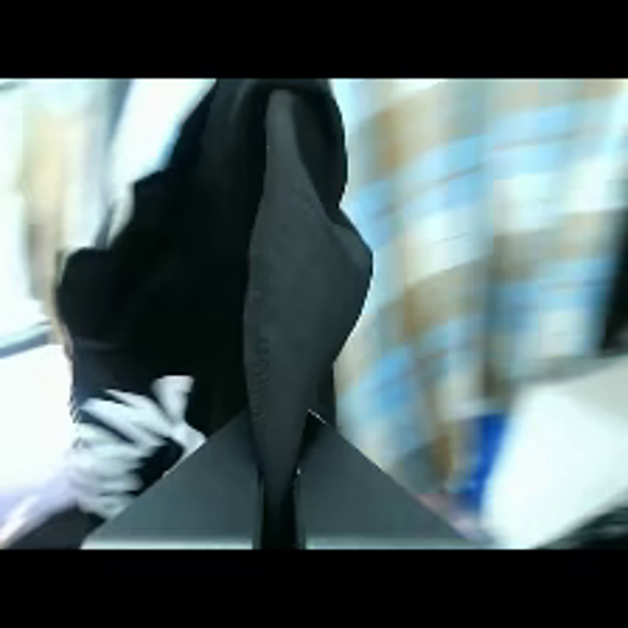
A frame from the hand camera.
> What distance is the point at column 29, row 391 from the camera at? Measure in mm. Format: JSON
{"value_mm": 954}
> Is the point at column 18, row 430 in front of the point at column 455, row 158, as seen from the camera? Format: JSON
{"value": false}
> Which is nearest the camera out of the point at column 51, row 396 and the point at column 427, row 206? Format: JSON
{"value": "point at column 427, row 206"}
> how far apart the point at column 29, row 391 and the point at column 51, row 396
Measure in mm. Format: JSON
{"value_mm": 37}
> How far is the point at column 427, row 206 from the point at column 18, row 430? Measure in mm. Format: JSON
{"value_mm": 622}
